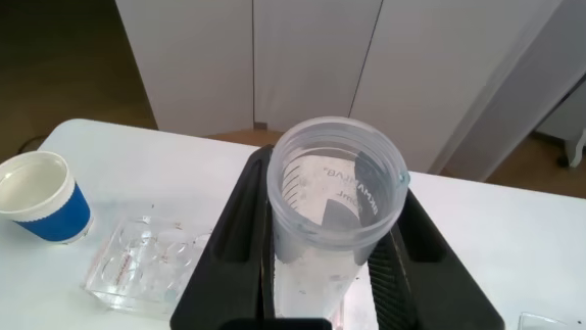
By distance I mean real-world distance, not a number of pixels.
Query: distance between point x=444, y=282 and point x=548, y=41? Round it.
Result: roughly 114 centimetres
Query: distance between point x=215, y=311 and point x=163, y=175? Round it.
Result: roughly 41 centimetres
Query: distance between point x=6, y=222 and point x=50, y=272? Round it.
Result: roughly 9 centimetres
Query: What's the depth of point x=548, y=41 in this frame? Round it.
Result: roughly 92 centimetres
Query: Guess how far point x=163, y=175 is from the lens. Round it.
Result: roughly 45 centimetres
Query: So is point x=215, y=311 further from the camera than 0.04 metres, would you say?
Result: yep
